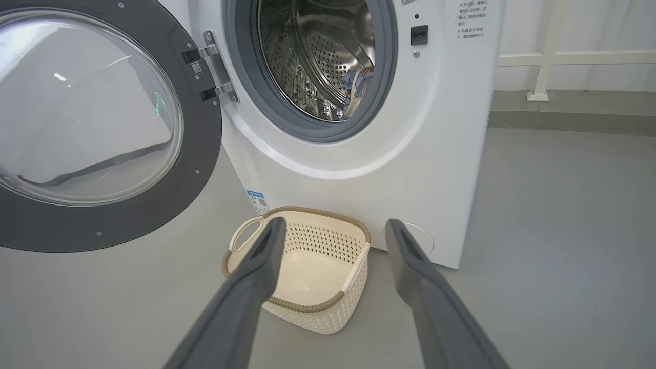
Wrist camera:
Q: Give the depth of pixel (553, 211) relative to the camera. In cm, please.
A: Estimated at 60.7 cm.
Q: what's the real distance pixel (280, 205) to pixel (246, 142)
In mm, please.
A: About 191 mm.
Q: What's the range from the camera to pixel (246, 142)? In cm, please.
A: It's 58.2 cm away.
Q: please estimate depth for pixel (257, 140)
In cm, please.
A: 57.0 cm from the camera.
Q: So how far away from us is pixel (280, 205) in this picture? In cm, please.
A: Roughly 67.8 cm from the viewpoint.
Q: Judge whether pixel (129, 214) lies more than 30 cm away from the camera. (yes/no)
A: Yes.
